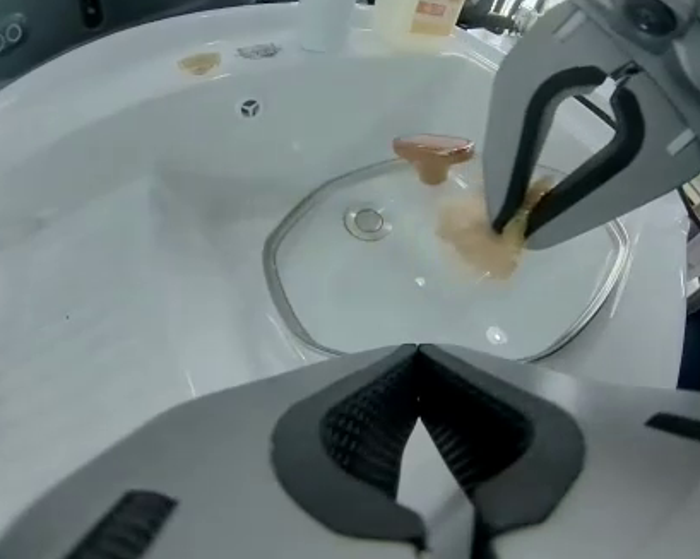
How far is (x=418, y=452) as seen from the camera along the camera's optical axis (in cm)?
18.2

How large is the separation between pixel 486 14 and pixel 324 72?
4.728ft

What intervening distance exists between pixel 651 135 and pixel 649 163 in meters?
0.011

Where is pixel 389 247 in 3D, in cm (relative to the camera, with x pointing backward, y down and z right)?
(-29.9, -3.7, 4.5)

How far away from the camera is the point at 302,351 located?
0.229m

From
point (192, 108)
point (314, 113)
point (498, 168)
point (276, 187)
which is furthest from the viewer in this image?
point (276, 187)

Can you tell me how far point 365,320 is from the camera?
0.252 metres

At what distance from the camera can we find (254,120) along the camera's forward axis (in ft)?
0.697

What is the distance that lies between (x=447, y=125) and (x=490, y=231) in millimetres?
276

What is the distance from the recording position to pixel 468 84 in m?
0.254

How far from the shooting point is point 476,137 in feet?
0.940

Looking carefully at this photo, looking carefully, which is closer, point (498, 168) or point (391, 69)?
point (498, 168)

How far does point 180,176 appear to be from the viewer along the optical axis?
0.214m

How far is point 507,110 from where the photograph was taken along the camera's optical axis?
82 mm

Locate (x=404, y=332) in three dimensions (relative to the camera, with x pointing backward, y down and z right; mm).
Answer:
(-248, 52, 51)

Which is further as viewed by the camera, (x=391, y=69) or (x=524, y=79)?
(x=391, y=69)

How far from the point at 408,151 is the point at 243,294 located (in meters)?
0.188

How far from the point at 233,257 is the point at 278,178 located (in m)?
0.097

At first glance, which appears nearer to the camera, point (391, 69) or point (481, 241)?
point (481, 241)

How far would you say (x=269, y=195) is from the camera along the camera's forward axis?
28.4cm

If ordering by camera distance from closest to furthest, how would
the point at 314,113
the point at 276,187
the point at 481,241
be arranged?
the point at 481,241
the point at 314,113
the point at 276,187

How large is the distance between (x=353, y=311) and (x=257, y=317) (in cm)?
8.6

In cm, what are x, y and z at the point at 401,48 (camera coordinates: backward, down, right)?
(-21.9, -26.4, 4.6)
